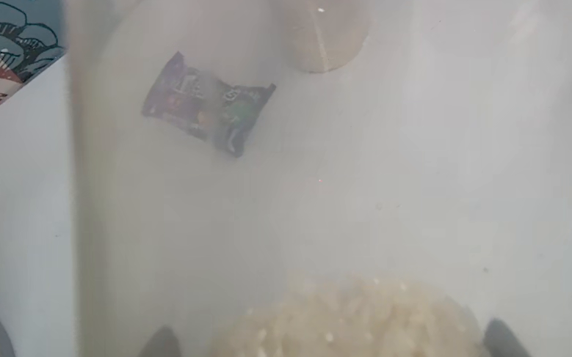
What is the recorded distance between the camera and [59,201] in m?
0.403

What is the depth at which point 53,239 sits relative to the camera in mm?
385

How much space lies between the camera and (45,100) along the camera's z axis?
18.76 inches

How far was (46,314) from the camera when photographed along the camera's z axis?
0.354 m

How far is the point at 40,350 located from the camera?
0.341 metres
